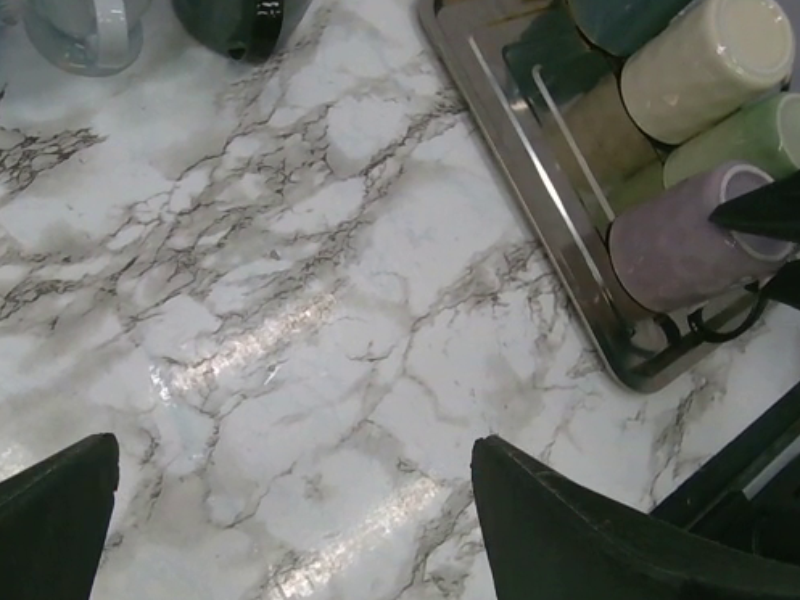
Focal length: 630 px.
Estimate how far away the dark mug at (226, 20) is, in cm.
38.6
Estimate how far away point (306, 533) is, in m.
0.36
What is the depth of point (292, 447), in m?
0.36
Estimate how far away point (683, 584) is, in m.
0.07
